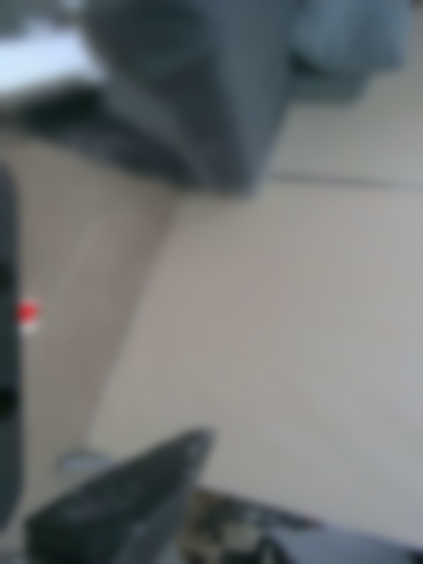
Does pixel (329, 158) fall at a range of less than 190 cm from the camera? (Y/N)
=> Y
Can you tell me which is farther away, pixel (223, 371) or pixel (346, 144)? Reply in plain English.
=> Pixel (346, 144), I'd say.
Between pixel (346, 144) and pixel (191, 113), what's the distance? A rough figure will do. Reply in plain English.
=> Straight line: 69 cm.
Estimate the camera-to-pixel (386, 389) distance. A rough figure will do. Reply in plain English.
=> I'd estimate 95 cm.
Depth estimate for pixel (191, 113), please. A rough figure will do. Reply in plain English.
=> That's 86 cm.
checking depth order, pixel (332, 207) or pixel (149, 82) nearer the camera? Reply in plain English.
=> Pretty sure it's pixel (149, 82).
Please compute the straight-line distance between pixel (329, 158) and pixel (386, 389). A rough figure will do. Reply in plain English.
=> Best guess: 99 cm.
